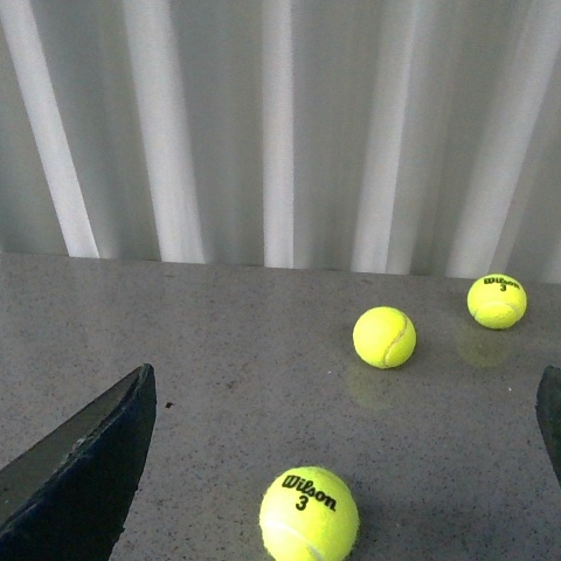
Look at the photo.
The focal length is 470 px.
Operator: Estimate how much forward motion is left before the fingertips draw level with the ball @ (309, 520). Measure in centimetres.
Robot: Roughly 10.5 centimetres.
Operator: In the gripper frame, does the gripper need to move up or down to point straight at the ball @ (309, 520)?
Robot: Down.
